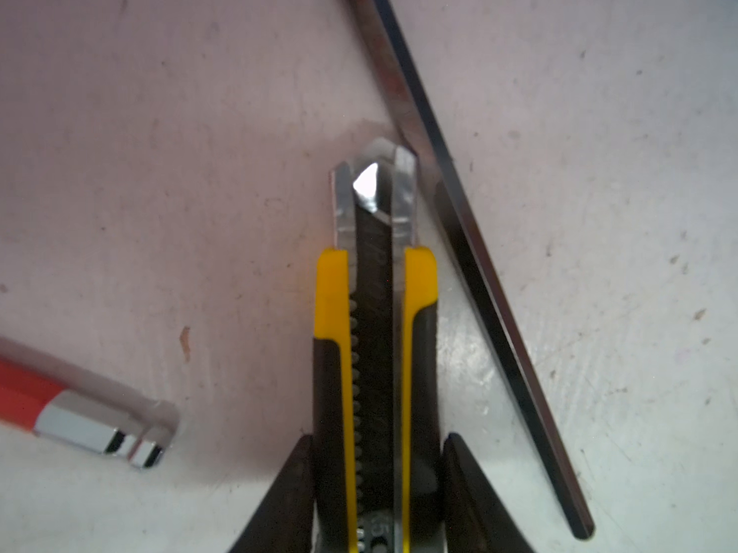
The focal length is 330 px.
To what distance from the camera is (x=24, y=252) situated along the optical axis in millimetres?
80

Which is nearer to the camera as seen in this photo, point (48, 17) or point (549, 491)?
point (48, 17)

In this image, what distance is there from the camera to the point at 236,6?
6.9 centimetres

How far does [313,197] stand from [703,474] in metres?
0.16

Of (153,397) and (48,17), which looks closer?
(48,17)

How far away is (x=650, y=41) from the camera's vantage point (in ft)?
0.25

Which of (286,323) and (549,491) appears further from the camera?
(549,491)

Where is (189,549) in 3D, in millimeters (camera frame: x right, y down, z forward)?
(-56, 80, 108)

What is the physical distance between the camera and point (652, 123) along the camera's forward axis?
0.08 m

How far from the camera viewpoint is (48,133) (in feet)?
0.24

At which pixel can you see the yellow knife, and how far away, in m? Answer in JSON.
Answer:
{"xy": [376, 336], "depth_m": 0.080}

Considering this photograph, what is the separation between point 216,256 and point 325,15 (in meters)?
0.06

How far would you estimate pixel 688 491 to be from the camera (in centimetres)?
11.6

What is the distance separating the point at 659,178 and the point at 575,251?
0.03 m

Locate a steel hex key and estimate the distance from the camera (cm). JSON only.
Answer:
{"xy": [471, 264], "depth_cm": 8.4}

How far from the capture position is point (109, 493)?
10.0 cm

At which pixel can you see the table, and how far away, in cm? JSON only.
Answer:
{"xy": [101, 155], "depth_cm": 7.6}

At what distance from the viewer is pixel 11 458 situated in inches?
3.74

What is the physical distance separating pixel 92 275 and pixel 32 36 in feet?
0.16

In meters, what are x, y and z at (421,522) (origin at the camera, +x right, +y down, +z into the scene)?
(0.013, 0.057, 0.084)
